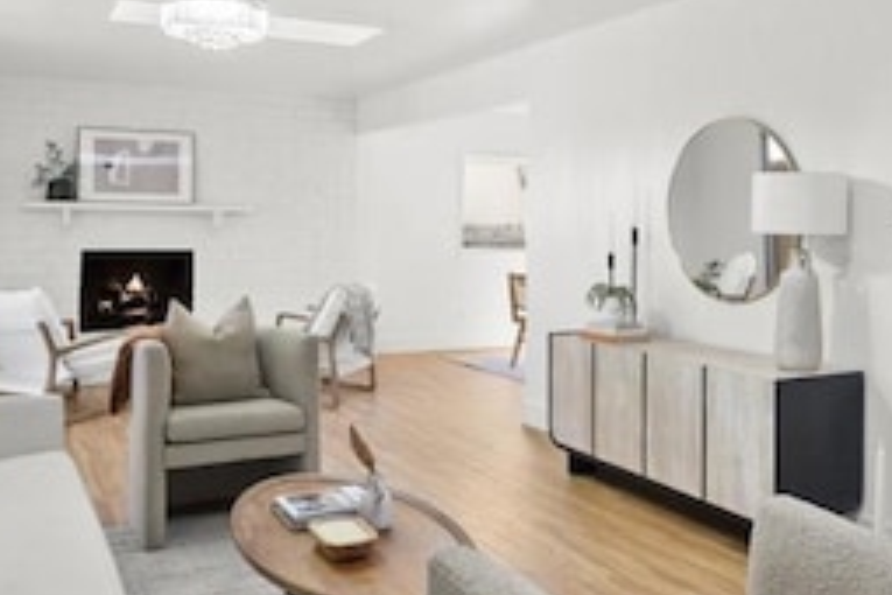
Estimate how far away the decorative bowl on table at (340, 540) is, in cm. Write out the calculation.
Endpoints: (311, 538), (380, 538)
Real size ≈ 17.2 cm
Size in the image = 380 - 311 = 69 px
Focal length ≈ 940 px
Distance = focal length × real size / size in the image = 940 × 17.2 / 69 = 234.3 cm
